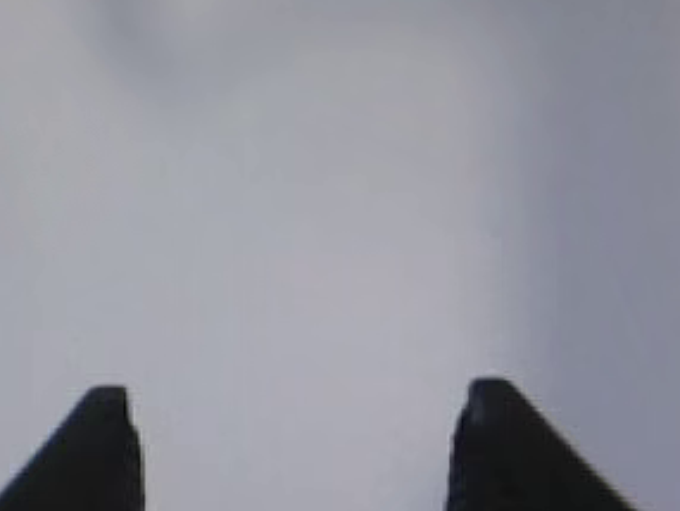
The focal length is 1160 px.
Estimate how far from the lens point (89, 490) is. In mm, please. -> 95 millimetres
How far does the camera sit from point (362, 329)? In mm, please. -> 305 millimetres
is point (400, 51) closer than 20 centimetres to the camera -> No
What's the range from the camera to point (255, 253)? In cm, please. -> 30.1 centimetres
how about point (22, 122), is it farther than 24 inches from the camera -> No
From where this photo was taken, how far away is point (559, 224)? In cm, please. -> 29.4 centimetres
